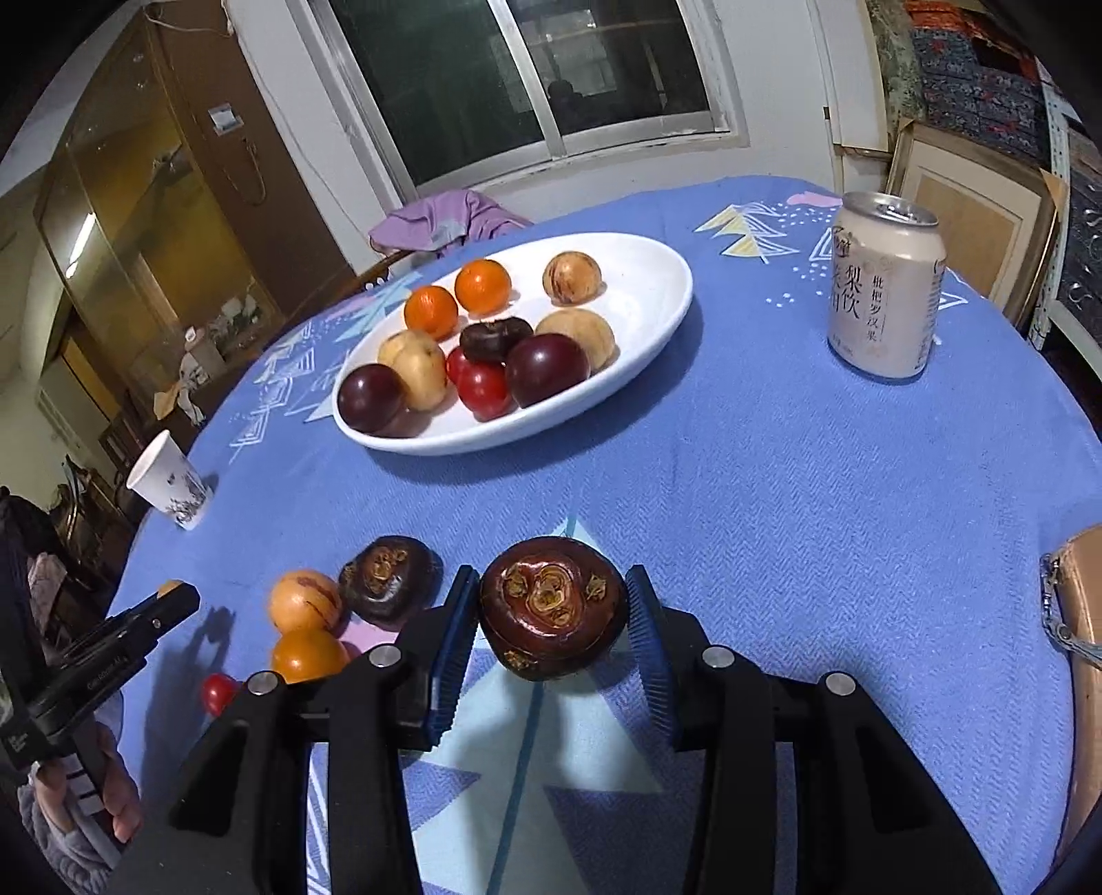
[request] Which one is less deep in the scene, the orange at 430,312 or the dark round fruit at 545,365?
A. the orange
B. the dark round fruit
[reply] B
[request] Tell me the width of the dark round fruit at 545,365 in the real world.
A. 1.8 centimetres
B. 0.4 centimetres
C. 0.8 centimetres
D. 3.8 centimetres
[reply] D
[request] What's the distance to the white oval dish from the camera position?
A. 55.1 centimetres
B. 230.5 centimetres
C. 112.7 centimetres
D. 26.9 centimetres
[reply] D
